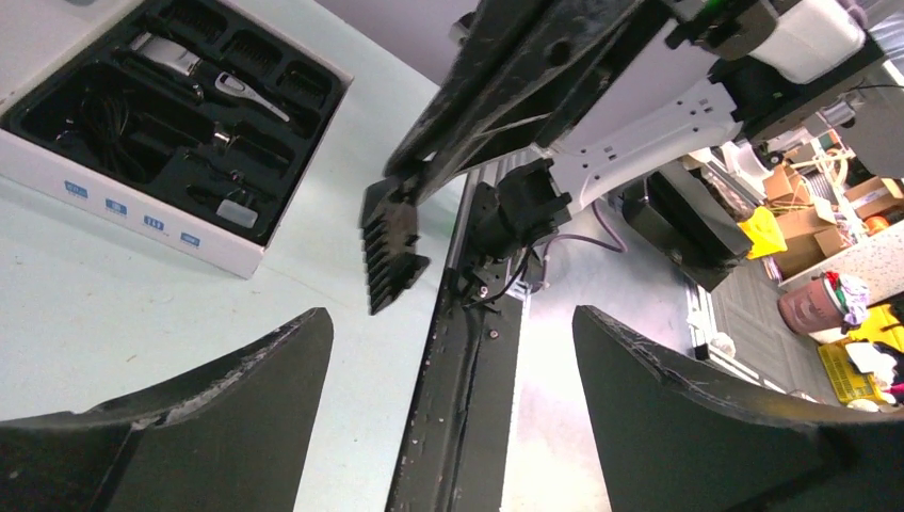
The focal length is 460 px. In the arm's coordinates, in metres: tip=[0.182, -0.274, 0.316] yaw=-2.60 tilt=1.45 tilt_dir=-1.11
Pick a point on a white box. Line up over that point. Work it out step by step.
White box: at (35, 168)
Going straight down, the gripper lands at: (256, 452)
Error right in the picture: about -0.208 m
Error up in the picture: about 0.179 m
Picture right, in the arm's axes = (cos(yaw), sin(yaw)) = (cos(-2.60), sin(-2.60)) = (-0.857, -0.516)
Picture up, in the arm's axes = (-sin(yaw), cos(yaw)) = (0.516, -0.857)
Move = error right * picture right + error up * picture up = -0.208 * (-0.857, -0.516) + 0.179 * (0.516, -0.857) = (0.271, -0.046) m
Target = tip + move = (0.182, -0.274) + (0.271, -0.046) = (0.453, -0.320) m
Length of the move = sqrt(0.271^2 + (-0.046)^2) = 0.275 m
Already lined up (within 0.02 m)? 0.275 >= 0.02, so no
